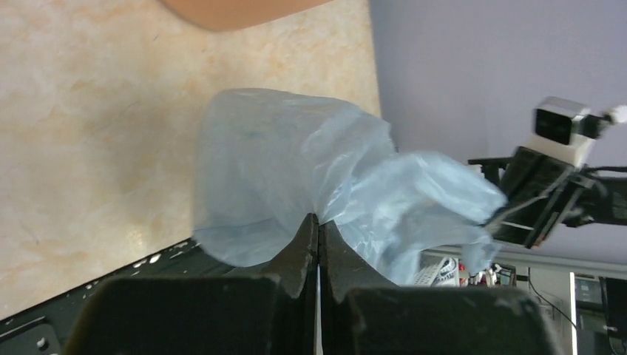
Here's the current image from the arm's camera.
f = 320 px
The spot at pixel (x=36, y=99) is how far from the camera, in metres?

About 0.266 m.

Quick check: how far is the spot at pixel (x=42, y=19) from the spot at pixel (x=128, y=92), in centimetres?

The distance is about 8.4 cm.

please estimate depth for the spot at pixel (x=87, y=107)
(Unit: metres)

Roughly 0.296 m.

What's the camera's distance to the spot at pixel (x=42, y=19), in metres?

0.270 m or so.

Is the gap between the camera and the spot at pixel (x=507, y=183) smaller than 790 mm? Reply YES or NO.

YES

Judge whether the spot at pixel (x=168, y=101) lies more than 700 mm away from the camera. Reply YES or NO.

NO

